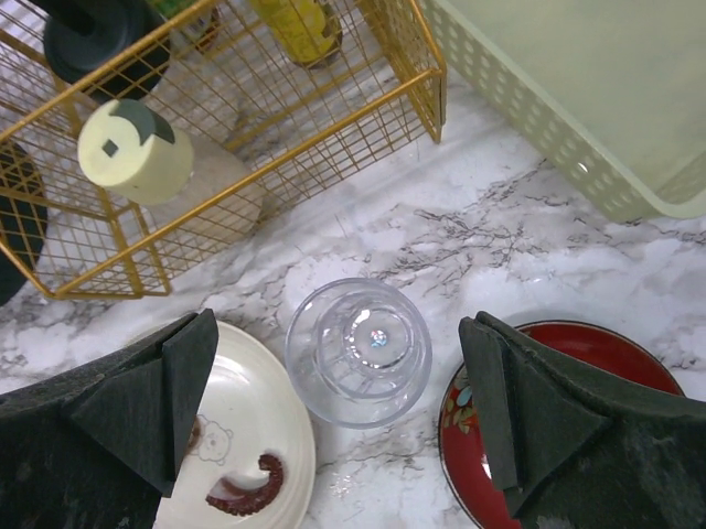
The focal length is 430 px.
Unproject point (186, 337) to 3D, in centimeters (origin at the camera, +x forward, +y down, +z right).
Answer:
(12.6, 2.0, -4.9)

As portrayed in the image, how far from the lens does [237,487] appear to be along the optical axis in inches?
13.17

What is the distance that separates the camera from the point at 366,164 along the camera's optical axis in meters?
0.34

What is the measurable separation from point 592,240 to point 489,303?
8.4cm

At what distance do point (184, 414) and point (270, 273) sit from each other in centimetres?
23.1

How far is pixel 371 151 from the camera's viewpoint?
33.6cm

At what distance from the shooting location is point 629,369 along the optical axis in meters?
0.28

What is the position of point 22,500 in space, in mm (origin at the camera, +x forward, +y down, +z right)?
(65, 35, -50)

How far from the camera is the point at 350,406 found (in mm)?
255

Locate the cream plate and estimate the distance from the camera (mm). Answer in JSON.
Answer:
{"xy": [248, 441], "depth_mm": 338}

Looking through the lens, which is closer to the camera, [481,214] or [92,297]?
[92,297]

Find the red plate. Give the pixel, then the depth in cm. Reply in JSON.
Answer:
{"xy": [618, 347], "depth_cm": 27.6}

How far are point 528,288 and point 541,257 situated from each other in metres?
0.02

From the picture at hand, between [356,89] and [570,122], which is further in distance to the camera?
[356,89]

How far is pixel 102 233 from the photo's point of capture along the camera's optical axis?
0.39 metres

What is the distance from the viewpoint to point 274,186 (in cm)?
35.1

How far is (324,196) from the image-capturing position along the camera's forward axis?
34.5 centimetres

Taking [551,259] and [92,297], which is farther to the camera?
[551,259]

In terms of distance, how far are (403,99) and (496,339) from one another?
0.879 feet
